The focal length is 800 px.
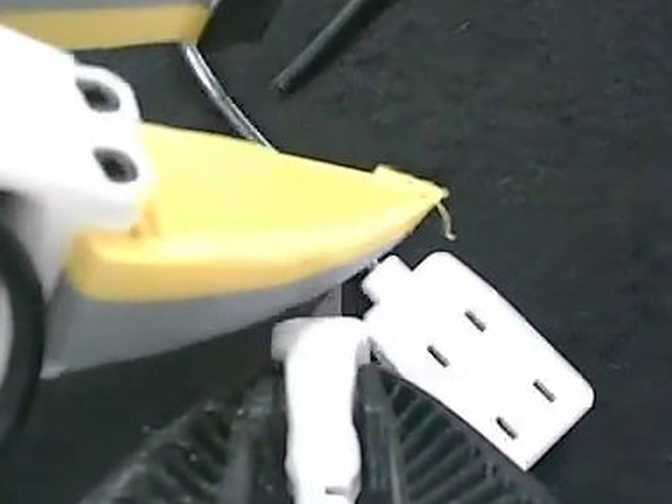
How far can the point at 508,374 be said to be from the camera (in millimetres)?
175

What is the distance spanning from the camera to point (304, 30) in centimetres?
21.7

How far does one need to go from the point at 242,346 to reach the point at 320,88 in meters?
0.071

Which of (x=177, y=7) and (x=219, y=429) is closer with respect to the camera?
(x=219, y=429)

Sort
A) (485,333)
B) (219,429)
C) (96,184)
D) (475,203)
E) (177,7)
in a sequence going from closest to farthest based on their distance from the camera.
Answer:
(96,184), (219,429), (177,7), (485,333), (475,203)

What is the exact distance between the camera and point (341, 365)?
0.398ft

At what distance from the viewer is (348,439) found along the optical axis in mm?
116

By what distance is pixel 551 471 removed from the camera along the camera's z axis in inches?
7.44

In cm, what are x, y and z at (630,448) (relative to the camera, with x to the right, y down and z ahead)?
(7.2, 4.8, 19.0)

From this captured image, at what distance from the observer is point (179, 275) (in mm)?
94

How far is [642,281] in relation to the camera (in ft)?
0.661

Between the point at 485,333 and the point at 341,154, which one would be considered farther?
the point at 341,154

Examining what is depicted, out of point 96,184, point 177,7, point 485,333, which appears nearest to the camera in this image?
point 96,184

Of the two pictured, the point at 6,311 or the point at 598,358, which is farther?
the point at 598,358

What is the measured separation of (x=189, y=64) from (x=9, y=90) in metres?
0.132

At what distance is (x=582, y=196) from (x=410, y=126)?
0.049 metres

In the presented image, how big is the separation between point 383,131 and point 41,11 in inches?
4.09

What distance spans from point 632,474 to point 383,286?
2.97 inches

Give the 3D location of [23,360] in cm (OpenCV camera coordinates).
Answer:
(-3.5, 1.2, 9.3)

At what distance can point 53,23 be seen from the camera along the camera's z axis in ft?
0.413

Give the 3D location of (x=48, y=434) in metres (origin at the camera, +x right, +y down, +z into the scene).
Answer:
(-0.067, 0.043, 0.189)

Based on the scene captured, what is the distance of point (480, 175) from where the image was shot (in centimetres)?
20.8
